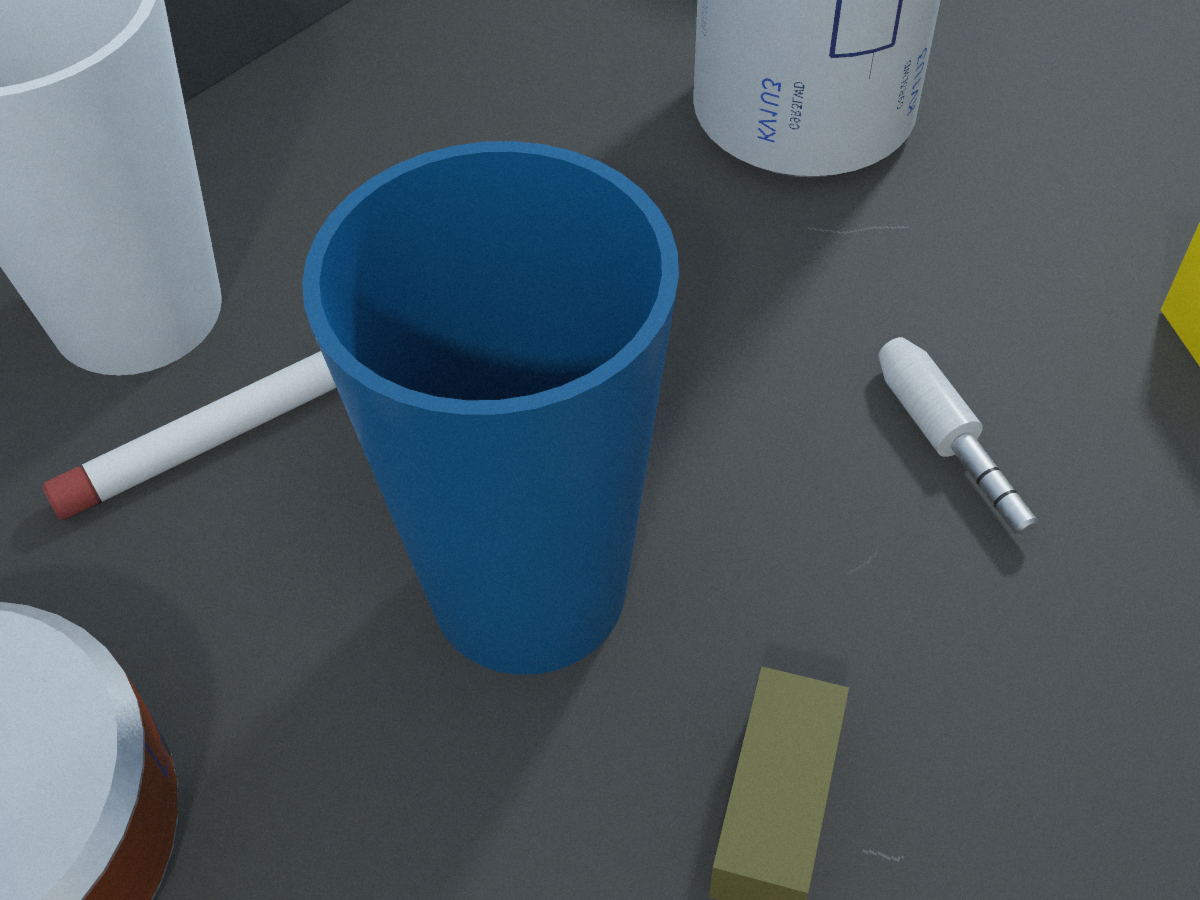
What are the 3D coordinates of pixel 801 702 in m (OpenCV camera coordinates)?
(0.043, 0.054, 0.298)

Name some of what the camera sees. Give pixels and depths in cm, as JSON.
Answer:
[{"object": "block", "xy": [779, 789], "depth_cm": 28.7}, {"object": "pen", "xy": [188, 436], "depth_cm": 35.5}]

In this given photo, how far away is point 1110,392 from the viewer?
36.9 cm

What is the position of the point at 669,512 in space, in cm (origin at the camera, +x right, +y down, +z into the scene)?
(1.7, 1.6, 34.9)

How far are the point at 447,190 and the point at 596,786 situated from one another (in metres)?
0.132

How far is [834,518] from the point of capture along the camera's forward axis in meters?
0.347

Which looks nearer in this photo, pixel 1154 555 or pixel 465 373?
pixel 465 373

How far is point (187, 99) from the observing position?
447mm

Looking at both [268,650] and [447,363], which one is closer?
[447,363]

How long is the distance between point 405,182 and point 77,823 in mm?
137

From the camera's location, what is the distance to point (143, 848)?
0.280m

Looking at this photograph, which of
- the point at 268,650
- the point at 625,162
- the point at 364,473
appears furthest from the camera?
the point at 625,162

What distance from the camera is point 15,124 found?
0.299 metres

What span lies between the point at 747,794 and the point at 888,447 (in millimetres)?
112

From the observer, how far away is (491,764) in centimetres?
31.0

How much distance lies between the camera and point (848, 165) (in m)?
0.411

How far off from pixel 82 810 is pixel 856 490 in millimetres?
193

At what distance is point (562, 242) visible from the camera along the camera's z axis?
0.280 m
